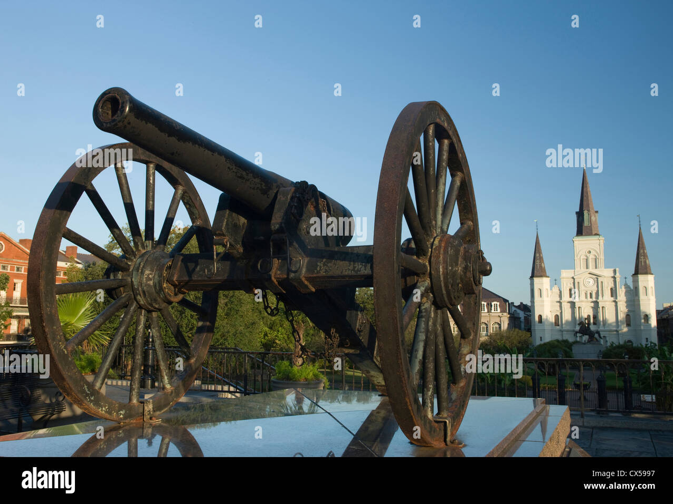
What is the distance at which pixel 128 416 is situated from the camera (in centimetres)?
407

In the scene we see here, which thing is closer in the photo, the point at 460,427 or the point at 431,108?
the point at 431,108

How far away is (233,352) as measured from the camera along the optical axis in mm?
12180

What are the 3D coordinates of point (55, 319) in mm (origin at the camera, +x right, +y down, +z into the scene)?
(-1882, 451, 3614)

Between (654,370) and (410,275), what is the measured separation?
13.9m

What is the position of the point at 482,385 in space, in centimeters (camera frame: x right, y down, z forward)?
(597, 549, 2204)

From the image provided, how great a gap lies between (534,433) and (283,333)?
1393 inches

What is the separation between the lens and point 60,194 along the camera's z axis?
12.1 feet

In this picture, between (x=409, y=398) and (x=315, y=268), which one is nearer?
(x=409, y=398)

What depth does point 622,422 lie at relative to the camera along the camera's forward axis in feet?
30.0

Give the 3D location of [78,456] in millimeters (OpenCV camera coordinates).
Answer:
(-1470, 1167, 3075)

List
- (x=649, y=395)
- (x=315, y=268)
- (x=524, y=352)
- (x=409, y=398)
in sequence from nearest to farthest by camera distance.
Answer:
1. (x=409, y=398)
2. (x=315, y=268)
3. (x=649, y=395)
4. (x=524, y=352)

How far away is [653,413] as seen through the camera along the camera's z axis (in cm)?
948

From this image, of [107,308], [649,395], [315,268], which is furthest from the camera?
[649,395]

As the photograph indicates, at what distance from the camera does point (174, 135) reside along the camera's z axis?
2917 millimetres

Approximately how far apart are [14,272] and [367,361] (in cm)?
6082

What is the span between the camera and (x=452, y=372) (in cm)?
400

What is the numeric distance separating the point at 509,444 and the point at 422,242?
1586mm

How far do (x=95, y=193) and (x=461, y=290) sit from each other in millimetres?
2759

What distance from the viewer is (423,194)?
3.48 meters

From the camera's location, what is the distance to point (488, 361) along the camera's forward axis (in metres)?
4.86
